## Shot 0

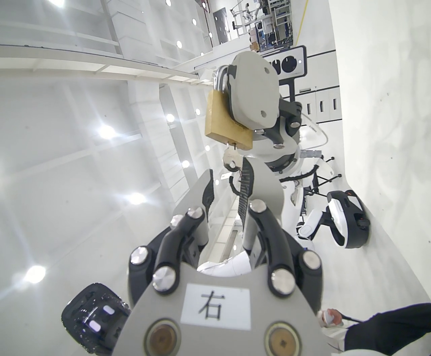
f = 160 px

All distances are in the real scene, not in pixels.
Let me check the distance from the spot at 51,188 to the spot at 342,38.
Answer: In the real scene, the spot at 51,188 and the spot at 342,38 are separated by 12.8 feet, point to point.
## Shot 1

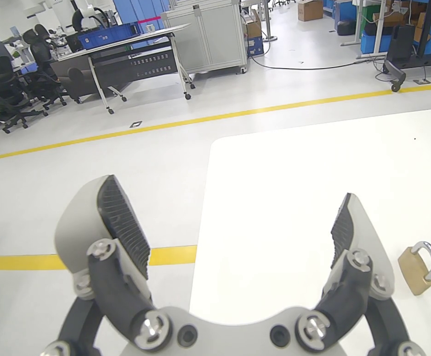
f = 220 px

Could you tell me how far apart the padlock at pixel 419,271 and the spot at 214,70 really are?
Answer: The distance from the padlock at pixel 419,271 to the spot at 214,70 is 11.7 feet.
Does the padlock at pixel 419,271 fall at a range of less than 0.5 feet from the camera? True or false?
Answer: false
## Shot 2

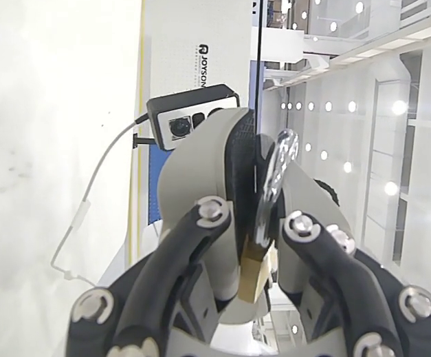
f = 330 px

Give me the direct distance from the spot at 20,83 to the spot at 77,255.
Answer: As the crow flies, the spot at 20,83 to the spot at 77,255 is 0.8 feet.
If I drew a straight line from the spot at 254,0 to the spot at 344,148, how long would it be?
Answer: The direct distance between the spot at 254,0 and the spot at 344,148 works out to 22.1 feet.
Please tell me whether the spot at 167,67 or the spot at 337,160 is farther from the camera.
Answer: Between the spot at 167,67 and the spot at 337,160, the object deeper in the scene is the spot at 337,160.
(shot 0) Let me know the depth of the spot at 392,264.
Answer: The camera is separated from the spot at 392,264 by 4.3 feet.
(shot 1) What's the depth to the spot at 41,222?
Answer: The spot at 41,222 appears at a camera distance of 5.6 feet.
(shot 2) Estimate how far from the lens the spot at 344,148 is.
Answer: The camera is separated from the spot at 344,148 by 29.0 feet.
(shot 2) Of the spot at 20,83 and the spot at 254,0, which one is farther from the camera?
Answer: Out of the spot at 254,0 and the spot at 20,83, the one further from the camera is the spot at 254,0.
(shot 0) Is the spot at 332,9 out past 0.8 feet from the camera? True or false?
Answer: true
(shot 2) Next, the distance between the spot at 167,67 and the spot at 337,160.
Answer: distance from the spot at 167,67 to the spot at 337,160 is roughly 23.2 feet
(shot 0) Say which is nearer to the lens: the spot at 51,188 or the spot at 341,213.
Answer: In the comparison between the spot at 51,188 and the spot at 341,213, the closer to the camera is the spot at 341,213.
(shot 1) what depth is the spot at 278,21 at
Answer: The spot at 278,21 appears at a camera distance of 16.5 feet.
